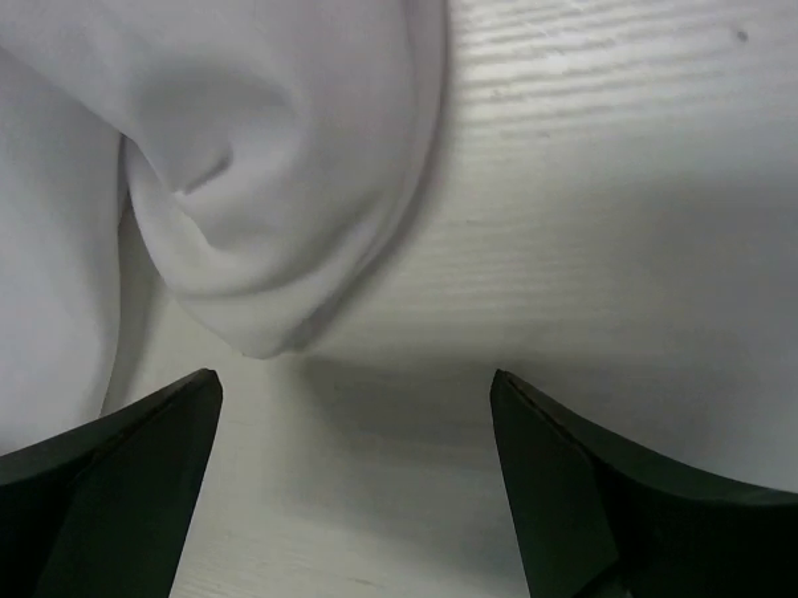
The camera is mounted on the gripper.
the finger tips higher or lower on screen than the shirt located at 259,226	lower
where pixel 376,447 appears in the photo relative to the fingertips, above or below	below
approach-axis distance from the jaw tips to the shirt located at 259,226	0.019 m
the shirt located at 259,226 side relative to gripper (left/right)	left
